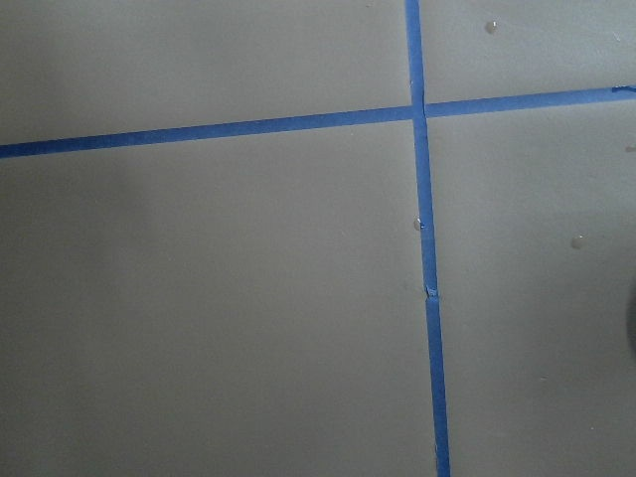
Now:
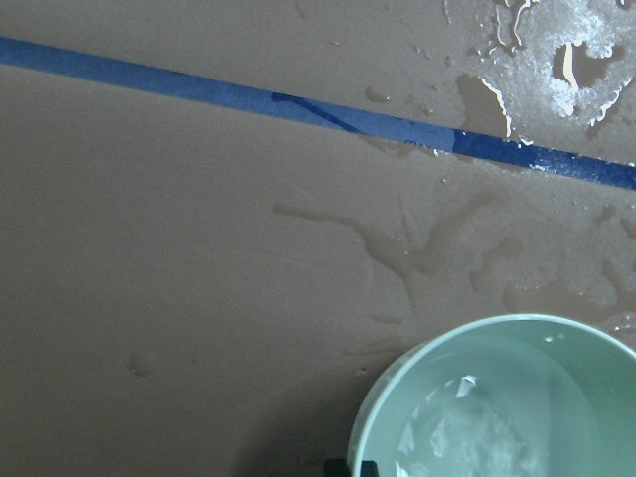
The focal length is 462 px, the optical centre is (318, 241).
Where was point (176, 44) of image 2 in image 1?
[556, 77]
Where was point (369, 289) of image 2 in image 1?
out of view
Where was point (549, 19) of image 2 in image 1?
out of view
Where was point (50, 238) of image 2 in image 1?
[519, 193]
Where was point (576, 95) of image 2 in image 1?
out of view
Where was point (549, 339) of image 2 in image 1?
out of view
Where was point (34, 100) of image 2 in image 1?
[494, 128]
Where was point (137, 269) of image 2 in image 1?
[565, 198]
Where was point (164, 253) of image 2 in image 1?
[576, 187]
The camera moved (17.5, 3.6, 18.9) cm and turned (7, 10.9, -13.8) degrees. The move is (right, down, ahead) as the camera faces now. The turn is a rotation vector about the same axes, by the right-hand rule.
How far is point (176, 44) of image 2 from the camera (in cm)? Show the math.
In image 1: (556, 77)
Lens distortion: small
Without the rotation = (556, 77) rotated by (-7, -10.9, 13.8) degrees = (471, 192)
Disparity in x = 471 − 176 = 295 px
Pixels from centre = 471 − 318 = 153 px
Depth = (focal length × move right − pixels from centre × move ahead) ÷ disparity = (462 × 17.5 − 153 × 18.9) ÷ 295 = (8085 − 2891.7) ÷ 295 = 5193.3 ÷ 295 = 17.6 cm
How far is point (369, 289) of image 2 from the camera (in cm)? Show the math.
In image 1: out of view, so can't triangulate
Depth ≈ 17.9 cm
